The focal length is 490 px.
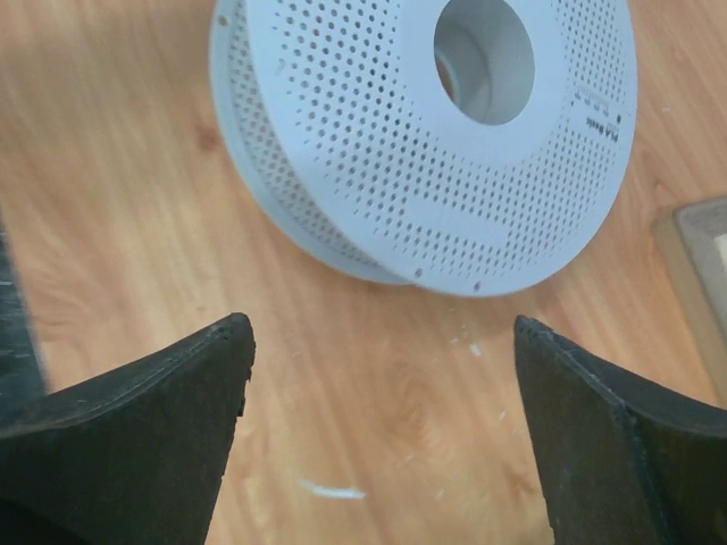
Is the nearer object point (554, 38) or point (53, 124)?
point (554, 38)

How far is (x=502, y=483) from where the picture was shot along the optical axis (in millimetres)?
256

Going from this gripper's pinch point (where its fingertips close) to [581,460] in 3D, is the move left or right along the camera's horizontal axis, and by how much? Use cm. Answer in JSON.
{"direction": "right", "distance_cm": 3.6}

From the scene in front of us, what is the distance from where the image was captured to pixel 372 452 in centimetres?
25.6

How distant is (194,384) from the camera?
4.36 inches

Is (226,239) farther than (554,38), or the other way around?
(226,239)

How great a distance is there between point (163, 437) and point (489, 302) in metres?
0.214

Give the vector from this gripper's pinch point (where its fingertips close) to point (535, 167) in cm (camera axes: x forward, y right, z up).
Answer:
(6.3, 7.1, 6.4)

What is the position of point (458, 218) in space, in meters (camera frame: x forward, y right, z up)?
(0.197, 0.039, 0.022)

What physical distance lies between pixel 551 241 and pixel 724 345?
5.43 inches

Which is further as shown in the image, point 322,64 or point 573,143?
point 573,143

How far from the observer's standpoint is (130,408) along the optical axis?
87 mm

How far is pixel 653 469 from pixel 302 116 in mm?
146

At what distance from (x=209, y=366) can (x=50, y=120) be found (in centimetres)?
24.6

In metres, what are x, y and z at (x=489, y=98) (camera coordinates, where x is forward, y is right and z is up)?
(0.236, 0.062, 0.086)

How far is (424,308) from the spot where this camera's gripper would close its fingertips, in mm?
130

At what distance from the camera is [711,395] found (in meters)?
0.274

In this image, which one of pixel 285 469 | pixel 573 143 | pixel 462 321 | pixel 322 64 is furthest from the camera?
pixel 462 321

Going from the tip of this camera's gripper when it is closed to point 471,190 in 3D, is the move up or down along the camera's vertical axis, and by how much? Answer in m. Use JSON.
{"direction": "up", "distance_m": 0.051}

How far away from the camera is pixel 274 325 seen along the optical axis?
26.9 cm

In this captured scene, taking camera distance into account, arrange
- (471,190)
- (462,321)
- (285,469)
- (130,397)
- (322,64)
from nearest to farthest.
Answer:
(130,397) < (322,64) < (471,190) < (285,469) < (462,321)

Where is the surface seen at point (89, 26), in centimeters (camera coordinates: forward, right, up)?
(30.5, -16.5, 14.9)

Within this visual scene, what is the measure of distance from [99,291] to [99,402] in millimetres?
204

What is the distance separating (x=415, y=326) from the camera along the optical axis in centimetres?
27.3

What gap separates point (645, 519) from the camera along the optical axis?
6.6cm

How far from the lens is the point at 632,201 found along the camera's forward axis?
30.1 cm
